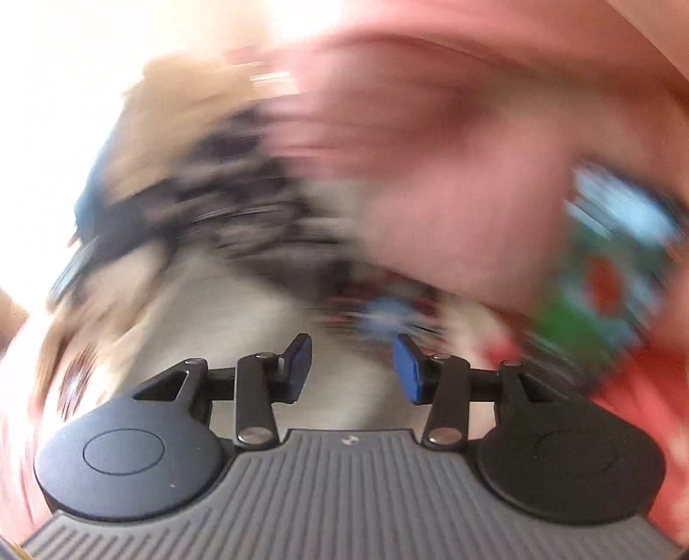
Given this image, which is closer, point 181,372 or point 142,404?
point 142,404

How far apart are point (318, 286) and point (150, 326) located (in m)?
0.191

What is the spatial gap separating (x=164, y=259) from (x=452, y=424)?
0.343 metres

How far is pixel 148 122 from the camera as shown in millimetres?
289

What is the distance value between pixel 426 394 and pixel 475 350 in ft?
0.440

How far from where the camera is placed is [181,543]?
30mm

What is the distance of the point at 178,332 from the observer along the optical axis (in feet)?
0.918

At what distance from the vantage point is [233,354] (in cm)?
25.6

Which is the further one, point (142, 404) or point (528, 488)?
point (142, 404)

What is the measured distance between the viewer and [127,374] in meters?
0.272

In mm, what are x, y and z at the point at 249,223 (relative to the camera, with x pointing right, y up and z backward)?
(-101, 67, -298)

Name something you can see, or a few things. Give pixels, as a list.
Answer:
- pink pillow [473, 172]

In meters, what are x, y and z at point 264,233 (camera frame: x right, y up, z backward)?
(-0.084, 0.056, -0.293)

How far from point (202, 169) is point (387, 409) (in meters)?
0.302

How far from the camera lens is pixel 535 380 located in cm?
7.8

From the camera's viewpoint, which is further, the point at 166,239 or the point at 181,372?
the point at 166,239

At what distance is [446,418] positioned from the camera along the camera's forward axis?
0.064 metres

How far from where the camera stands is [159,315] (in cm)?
29.4
